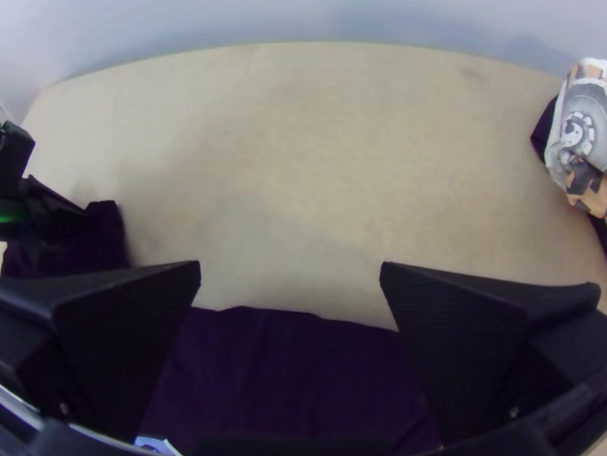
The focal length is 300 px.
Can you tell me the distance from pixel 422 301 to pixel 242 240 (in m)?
0.202

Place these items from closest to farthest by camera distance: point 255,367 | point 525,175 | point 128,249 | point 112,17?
point 255,367, point 525,175, point 128,249, point 112,17

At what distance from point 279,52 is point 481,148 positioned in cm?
27.1

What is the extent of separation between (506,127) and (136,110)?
473 millimetres

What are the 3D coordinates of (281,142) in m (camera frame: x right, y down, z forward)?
(-0.022, -0.085, 0.287)

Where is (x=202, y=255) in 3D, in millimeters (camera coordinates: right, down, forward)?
(-93, 27, 263)

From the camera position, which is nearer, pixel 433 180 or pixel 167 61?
pixel 433 180

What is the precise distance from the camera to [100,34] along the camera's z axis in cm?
34.1

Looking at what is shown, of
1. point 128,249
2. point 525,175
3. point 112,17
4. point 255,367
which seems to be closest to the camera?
point 255,367

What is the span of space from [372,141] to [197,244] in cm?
19.5

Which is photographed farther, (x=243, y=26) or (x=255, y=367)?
(x=243, y=26)

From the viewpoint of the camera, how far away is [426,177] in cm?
25.4

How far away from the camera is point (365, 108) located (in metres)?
0.286

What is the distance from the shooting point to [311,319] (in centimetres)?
19.8

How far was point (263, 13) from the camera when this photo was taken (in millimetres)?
329

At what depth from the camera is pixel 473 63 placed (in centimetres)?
28.7

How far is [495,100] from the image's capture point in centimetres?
26.8

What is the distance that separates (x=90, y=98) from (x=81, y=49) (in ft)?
0.409

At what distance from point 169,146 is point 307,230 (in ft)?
0.636

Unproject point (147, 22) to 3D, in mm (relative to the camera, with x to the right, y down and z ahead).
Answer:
(-248, -319, 334)

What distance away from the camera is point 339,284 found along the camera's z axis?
0.239 m

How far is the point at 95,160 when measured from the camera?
0.326 m
